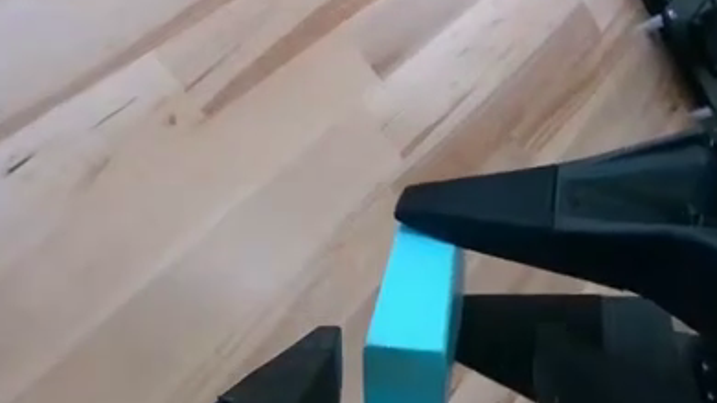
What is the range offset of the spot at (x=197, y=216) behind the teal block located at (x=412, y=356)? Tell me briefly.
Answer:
by 7.9 inches
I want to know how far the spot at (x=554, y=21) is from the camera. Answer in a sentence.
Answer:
I'd say 19.7 inches.
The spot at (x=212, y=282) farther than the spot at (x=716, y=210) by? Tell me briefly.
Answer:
Looks like 7.1 inches.
